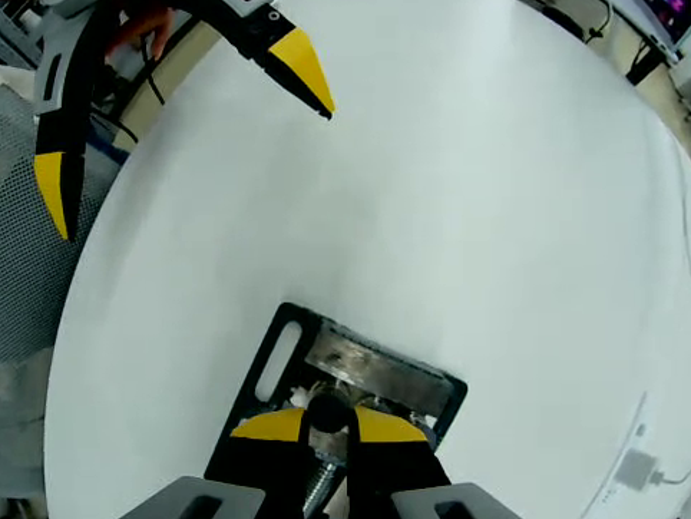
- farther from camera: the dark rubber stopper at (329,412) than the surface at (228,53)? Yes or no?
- no
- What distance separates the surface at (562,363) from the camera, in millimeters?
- Somewhere near 188 mm.
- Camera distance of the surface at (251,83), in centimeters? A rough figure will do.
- 21 cm.
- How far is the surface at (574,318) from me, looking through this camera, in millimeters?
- Somewhere near 194 mm.
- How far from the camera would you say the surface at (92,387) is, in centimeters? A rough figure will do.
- Around 17 cm.
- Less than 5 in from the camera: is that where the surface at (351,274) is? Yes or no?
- no
